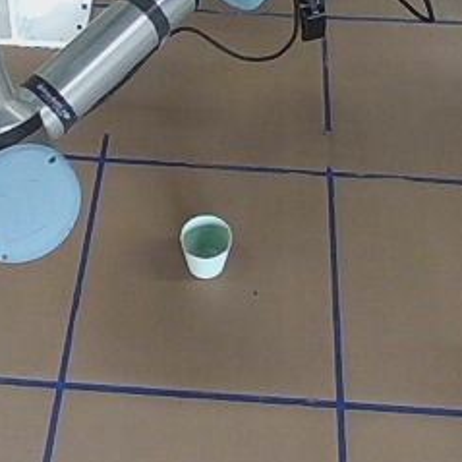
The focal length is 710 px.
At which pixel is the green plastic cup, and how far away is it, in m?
(205, 238), 1.125 m
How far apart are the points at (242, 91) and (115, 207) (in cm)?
34.7
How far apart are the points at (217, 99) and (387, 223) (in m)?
0.390
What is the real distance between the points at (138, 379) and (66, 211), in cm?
42.8
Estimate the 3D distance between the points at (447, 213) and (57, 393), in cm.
69.3
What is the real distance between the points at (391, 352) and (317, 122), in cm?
44.4
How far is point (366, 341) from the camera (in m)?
1.064
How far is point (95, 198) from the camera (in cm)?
120.7
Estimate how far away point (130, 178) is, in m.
1.232
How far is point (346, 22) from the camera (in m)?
1.459
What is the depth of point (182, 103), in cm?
133.8
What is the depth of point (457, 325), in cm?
108.2
